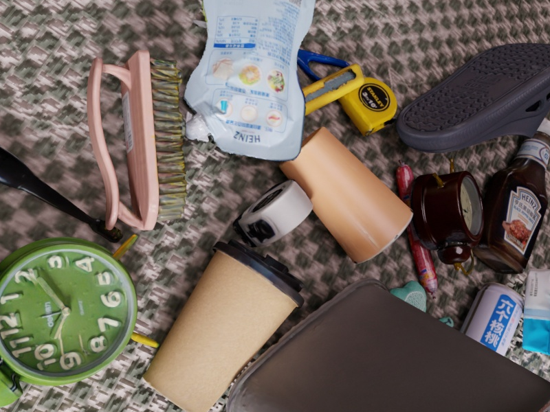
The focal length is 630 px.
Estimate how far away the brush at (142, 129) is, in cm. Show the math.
Edge pixels: (135, 52), (149, 230)
True size across the view: about 14.9 cm
Size in the image = sqrt((149 - 135)^2 + (230 - 52)^2) = 179 px
Distance = focal length * true size / size in the image = 630 * 14.9 / 179 = 52.4 cm
